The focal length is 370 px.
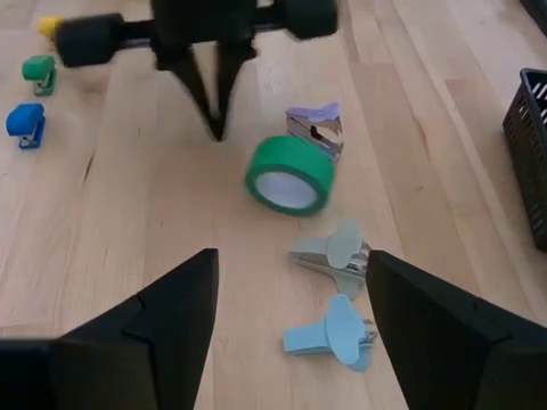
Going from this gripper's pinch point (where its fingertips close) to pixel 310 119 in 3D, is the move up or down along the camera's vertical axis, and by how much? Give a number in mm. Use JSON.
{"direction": "up", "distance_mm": 87}

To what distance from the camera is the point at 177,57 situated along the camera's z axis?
9.52 inches

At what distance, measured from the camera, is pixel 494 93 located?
0.371 meters

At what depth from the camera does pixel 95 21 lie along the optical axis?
0.712 feet

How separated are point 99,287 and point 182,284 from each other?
0.195 meters

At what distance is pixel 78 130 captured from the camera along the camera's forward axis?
1.015 feet

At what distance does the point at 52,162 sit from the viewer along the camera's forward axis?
0.291 m

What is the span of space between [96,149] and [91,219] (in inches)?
2.60

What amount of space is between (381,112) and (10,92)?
1.115ft

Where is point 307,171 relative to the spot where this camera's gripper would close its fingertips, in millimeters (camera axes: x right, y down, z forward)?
(15, -41, 138)

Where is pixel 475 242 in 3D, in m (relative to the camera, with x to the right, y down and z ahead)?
(0.154, 0.028, 0.284)

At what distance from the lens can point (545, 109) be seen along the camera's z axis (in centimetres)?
33.3

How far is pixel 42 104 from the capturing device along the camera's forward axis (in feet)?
1.057

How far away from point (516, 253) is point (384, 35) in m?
0.262

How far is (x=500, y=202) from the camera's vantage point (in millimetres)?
305

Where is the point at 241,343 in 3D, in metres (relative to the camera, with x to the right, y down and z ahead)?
(-0.021, 0.088, 0.233)

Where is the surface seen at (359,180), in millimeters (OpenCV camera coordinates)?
(70, -20, 305)

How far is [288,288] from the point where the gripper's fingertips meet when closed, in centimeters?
15.0

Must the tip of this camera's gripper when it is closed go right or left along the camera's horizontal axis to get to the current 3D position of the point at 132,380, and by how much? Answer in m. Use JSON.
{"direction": "left", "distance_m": 0.027}

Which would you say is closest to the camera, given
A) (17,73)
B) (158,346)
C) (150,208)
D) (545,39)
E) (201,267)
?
(158,346)

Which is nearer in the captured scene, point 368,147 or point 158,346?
point 158,346

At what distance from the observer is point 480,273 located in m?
0.271

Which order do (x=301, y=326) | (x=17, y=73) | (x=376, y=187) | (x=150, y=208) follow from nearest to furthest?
(x=301, y=326), (x=150, y=208), (x=376, y=187), (x=17, y=73)

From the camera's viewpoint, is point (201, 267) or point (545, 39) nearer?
point (201, 267)

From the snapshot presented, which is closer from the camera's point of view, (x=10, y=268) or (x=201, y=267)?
(x=201, y=267)

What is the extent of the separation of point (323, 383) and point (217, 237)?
0.119 meters
